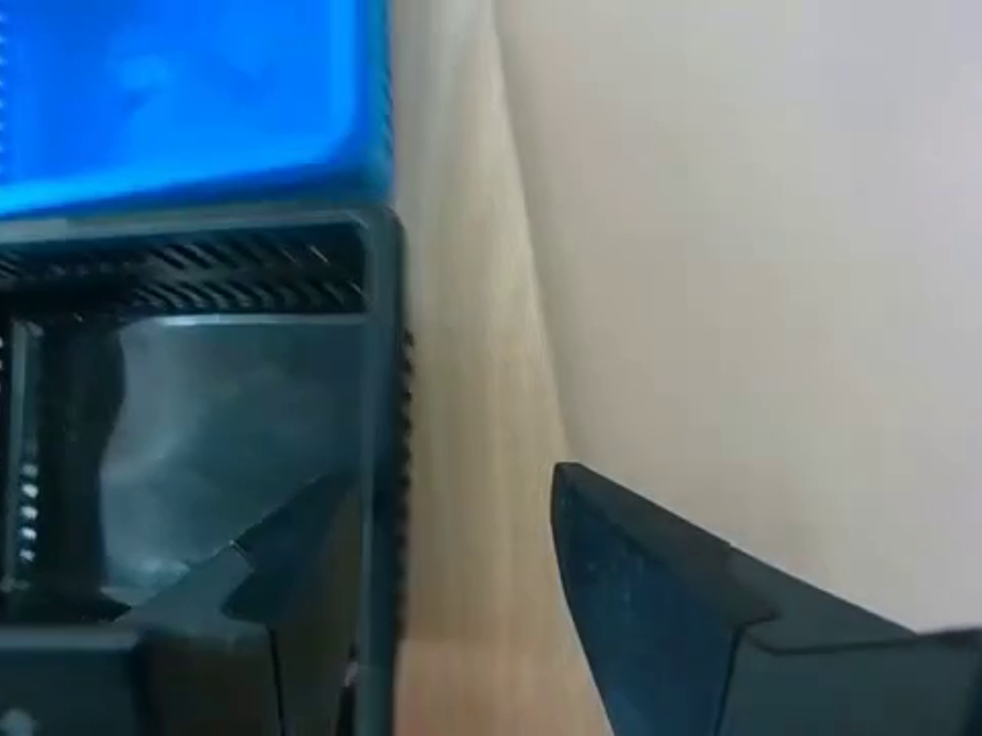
Test item: indicate whether the black basket at pixel (x=95, y=381) is located left or right of the gripper. Left.
Test item: indicate whether the blue basket at pixel (x=62, y=119) is located left or right of the gripper. Left.
Which direction, up or down in its own view, must the hand go to point right at the blue basket at pixel (x=62, y=119)? Up.
Quick check: fingertips to the blue basket at pixel (x=62, y=119), along the approach axis, how far? (in cm) About 15.1 cm.
